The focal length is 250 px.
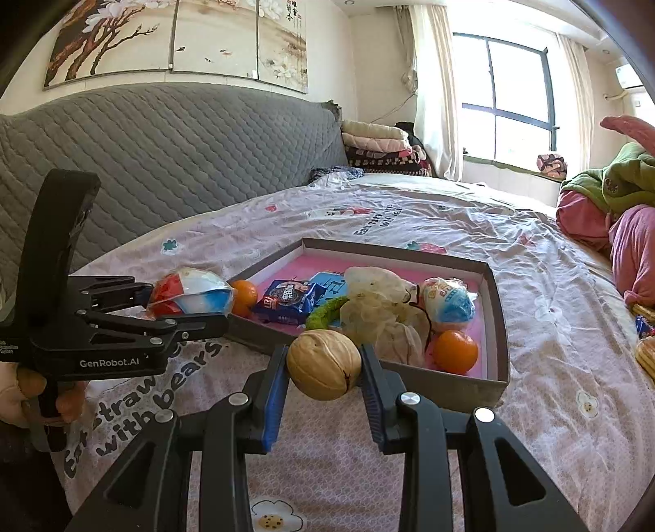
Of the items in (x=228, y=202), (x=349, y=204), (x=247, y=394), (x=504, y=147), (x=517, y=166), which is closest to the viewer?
(x=247, y=394)

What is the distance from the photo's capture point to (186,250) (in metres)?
0.47

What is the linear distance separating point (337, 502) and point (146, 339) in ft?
0.45

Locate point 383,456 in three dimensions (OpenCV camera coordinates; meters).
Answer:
(0.035, 0.115, 0.119)

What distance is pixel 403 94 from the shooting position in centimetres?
219.3

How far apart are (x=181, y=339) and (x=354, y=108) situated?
2.92m

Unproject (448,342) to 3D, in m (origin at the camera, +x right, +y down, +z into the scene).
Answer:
(0.092, 0.056, 0.168)

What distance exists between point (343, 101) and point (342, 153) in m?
0.89

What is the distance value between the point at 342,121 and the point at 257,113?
3.241 ft

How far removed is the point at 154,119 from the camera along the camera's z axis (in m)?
0.58

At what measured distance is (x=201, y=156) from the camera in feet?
2.56

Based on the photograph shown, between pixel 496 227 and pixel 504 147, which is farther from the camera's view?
pixel 504 147

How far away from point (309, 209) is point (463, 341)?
560 mm

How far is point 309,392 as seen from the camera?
97mm

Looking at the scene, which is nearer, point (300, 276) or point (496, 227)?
point (300, 276)

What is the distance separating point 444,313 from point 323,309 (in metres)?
0.11

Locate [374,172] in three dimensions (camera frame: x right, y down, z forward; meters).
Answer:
(0.364, -0.736, 1.860)

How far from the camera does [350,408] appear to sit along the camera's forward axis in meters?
0.16

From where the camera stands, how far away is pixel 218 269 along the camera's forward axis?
372 mm

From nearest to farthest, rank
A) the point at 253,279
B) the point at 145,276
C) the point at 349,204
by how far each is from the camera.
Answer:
the point at 253,279 → the point at 145,276 → the point at 349,204

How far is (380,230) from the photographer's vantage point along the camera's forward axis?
52.8 cm

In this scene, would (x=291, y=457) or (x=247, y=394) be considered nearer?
(x=247, y=394)

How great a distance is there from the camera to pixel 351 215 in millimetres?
629
